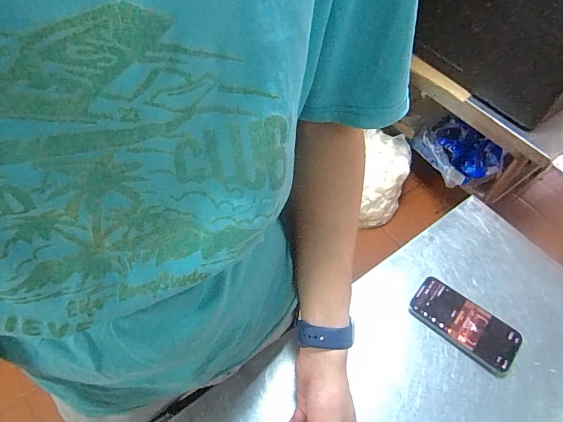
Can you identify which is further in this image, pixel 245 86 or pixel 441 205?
pixel 441 205

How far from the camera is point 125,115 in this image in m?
0.174

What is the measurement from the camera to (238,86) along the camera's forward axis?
0.622 ft

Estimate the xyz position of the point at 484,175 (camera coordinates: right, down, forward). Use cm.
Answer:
(75.4, -13.1, 138.6)

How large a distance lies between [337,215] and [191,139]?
0.200m

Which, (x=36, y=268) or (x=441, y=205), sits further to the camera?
(x=441, y=205)

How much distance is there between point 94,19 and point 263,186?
0.399 ft

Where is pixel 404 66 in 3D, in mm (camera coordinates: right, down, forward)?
(92, -108, 279)

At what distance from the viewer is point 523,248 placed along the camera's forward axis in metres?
0.602

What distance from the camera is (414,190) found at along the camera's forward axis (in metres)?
1.654

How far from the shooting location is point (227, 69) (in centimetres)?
18.1

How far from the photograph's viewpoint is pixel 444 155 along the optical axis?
57.19 inches

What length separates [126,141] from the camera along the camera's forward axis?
184 millimetres

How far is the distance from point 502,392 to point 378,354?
163 mm

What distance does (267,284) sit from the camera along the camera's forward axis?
365mm

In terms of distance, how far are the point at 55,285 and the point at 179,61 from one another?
5.88 inches

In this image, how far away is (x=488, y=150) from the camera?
4.562 ft

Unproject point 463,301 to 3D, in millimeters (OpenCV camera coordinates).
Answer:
(263, 132, 540)

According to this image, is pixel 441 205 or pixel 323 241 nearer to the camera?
pixel 323 241

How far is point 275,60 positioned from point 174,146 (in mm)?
68

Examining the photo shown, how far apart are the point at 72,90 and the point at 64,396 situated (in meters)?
0.344

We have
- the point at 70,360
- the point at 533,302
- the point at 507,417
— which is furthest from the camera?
the point at 533,302

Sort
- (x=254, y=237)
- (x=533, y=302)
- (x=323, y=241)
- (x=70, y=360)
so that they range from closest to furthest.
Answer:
(x=254, y=237) < (x=70, y=360) < (x=323, y=241) < (x=533, y=302)
